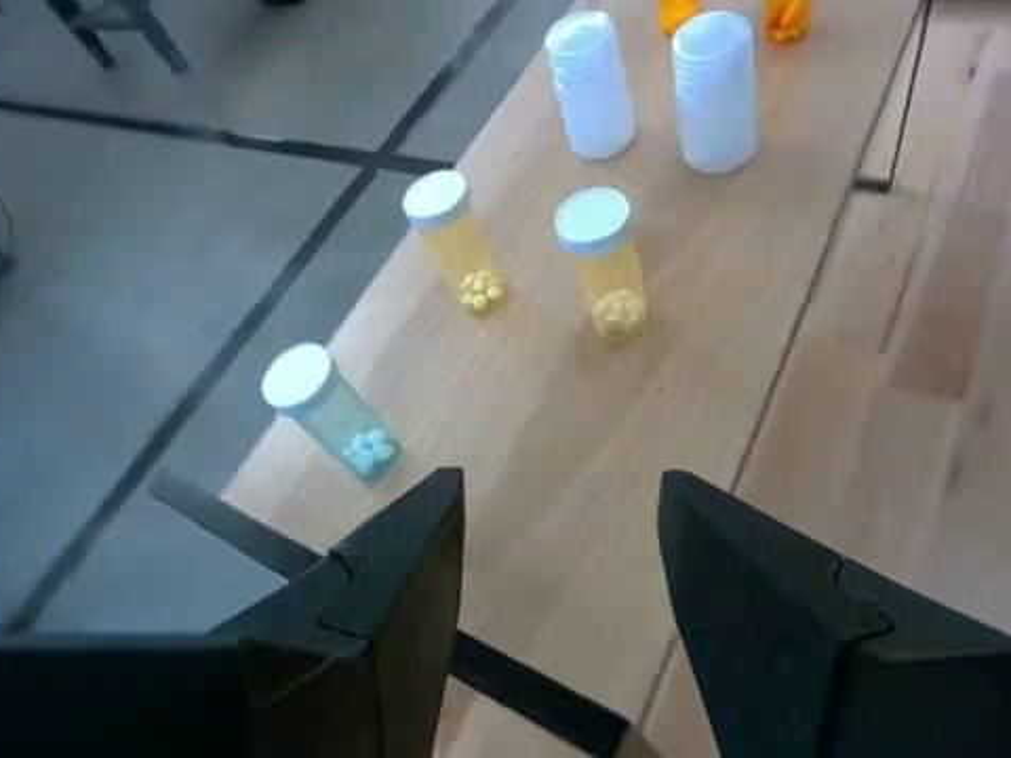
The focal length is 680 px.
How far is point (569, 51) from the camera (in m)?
0.302
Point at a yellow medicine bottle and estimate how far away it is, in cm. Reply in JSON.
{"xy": [439, 211], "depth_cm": 26.3}
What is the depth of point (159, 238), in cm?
227.4
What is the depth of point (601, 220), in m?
0.232
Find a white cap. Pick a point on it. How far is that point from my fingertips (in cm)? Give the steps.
Where the fingertips would meet: at (575, 503), depth ≈ 11.0 cm
White cap: at (588, 217), depth ≈ 23.4 cm
Ahead = object depth − fingertip depth = 23.4 − 11.0 = 12.4 cm
Right of the fingertips ≈ 1.6 cm
Down from the fingertips ≈ -7.6 cm
Total distance = √(ahead² + right² + down²) = √(12.4² + 1.6² + (-7.6)²) = 14.6 cm
